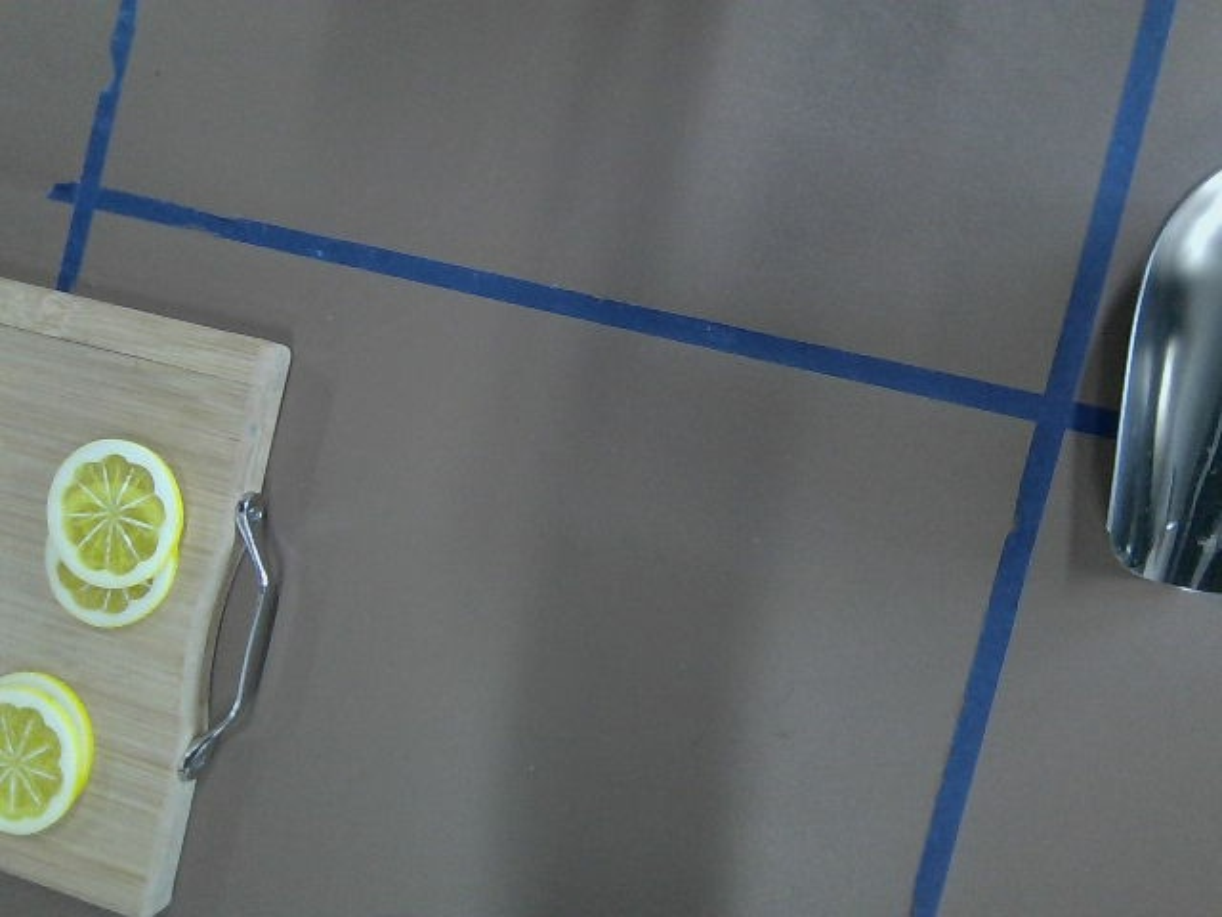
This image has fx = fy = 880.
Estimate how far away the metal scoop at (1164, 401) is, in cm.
29.2
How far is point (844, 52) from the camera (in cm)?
32.5
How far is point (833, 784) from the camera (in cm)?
32.5
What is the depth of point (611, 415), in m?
0.340
